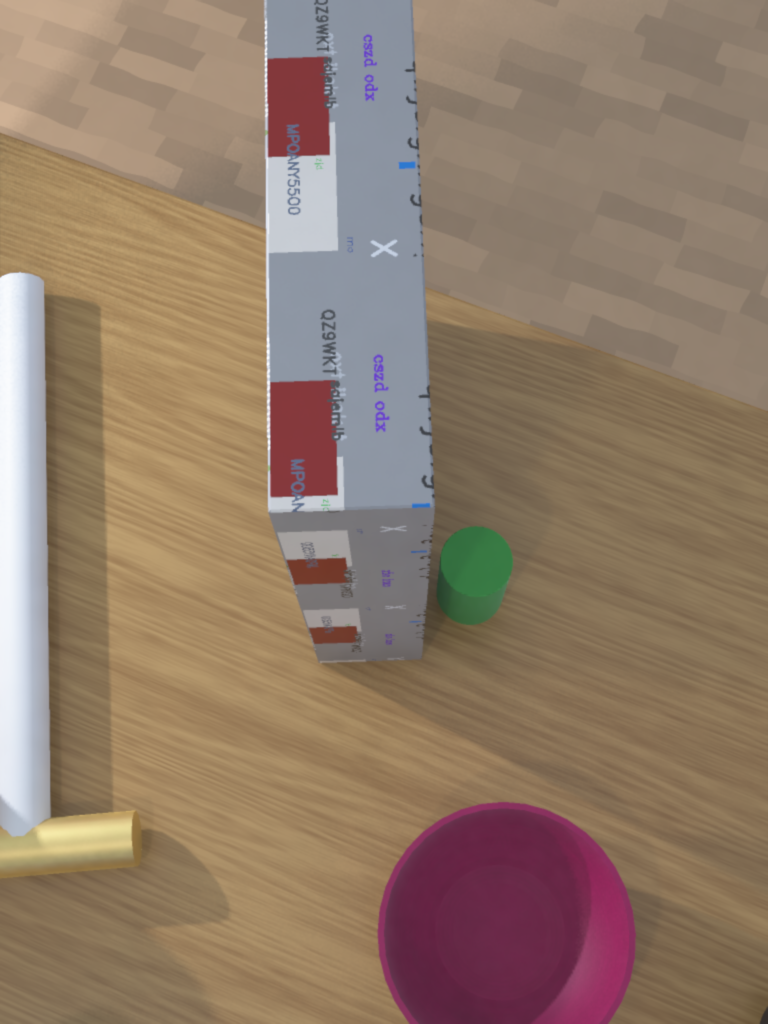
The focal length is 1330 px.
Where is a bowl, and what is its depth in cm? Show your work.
Location: (506, 922)
Endpoints: (379, 913), (632, 913)
Span in pixels = 632 - 379 = 253 px
Actual span ≈ 11.6 cm
Distance = focal length × actual span / span in pixels = 1330 × 11.6 / 253 = 61.0 cm
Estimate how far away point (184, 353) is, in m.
0.744
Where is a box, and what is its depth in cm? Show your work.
Location: (348, 325)
Endpoints: (267, 331), (426, 330)
Span in pixels = √((426 - 267)² + (331 - 330)²) = 159 px
Actual span ≈ 5.3 cm
Distance = focal length × actual span / span in pixels = 1330 × 5.3 / 159 = 44.3 cm
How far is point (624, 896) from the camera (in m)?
0.614
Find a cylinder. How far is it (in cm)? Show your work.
Location: (473, 574)
Endpoints: (439, 567), (506, 583)
Span in pixels = √((506 - 439)² + (583 - 567)²) = 69 px
Actual span ≈ 3.3 cm
Distance = focal length × actual span / span in pixels = 1330 × 3.3 / 69 = 63.6 cm
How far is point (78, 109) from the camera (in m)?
1.543
